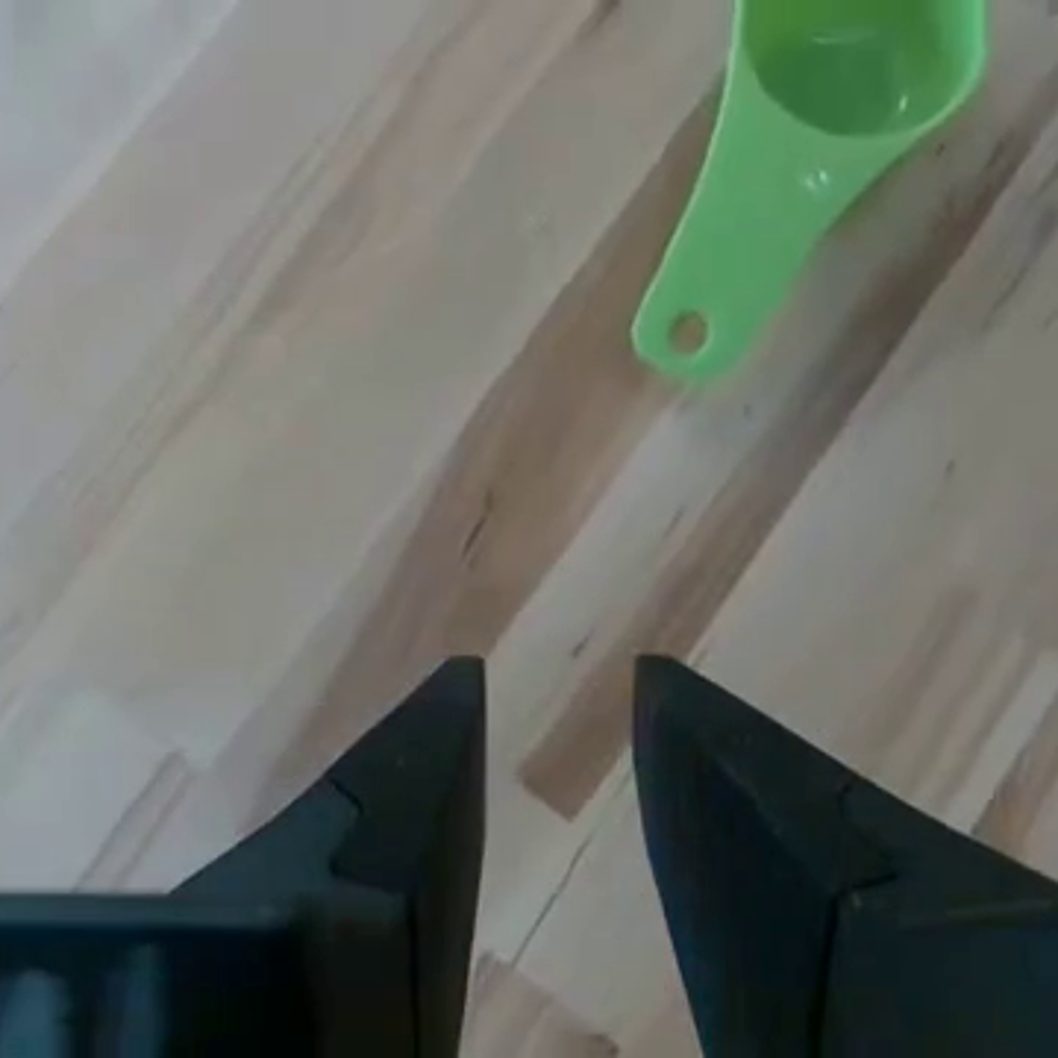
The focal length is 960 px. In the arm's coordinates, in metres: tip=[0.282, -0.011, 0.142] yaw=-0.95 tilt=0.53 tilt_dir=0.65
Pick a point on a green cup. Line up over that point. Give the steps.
Green cup: pixel (850, 72)
Going straight down, the gripper lands at: (530, 707)
Offset right in the image ≈ 0.096 m
Offset up in the image ≈ 0.184 m
Image right, in the arm's axes = (cos(yaw), sin(yaw)) = (cos(-0.95), sin(-0.95)) = (0.582, -0.813)
Image up, in the arm's axes = (-sin(yaw), cos(yaw)) = (0.813, 0.582)
Move = offset right × image right + offset up × image up = 0.096 × (0.582, -0.813) + 0.184 × (0.813, 0.582) = (0.205, 0.029) m
New position = tip + move = (0.282, -0.011) + (0.205, 0.029) = (0.487, 0.018) m
Distance to move = √(0.205² + 0.029²) = 0.207 m
Lined up to begin with (within 0.02 m)? 0.207 ≥ 0.02, so no
